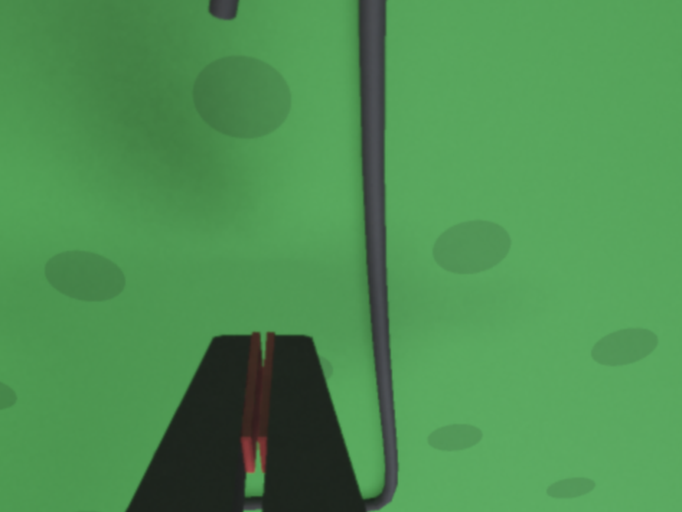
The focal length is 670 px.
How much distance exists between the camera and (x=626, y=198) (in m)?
0.128

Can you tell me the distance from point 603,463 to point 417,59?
0.159 m

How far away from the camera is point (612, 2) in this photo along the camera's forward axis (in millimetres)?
98

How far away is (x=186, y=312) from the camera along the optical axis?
0.149m

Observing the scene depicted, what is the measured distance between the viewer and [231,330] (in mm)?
155

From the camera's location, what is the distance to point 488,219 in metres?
0.131

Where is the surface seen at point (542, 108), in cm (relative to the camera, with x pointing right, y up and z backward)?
(3.4, 2.5, -11.2)

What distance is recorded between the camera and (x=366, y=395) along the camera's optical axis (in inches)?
6.97

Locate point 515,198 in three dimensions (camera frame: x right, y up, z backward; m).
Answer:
(0.033, 0.011, -0.127)

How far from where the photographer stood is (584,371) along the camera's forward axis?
0.563ft

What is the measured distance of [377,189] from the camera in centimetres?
11.9

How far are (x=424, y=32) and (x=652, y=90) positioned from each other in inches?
1.60

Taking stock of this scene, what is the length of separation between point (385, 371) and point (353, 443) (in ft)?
0.144

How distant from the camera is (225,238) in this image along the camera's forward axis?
133mm

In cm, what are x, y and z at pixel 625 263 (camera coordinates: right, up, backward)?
(6.0, -0.2, -14.2)
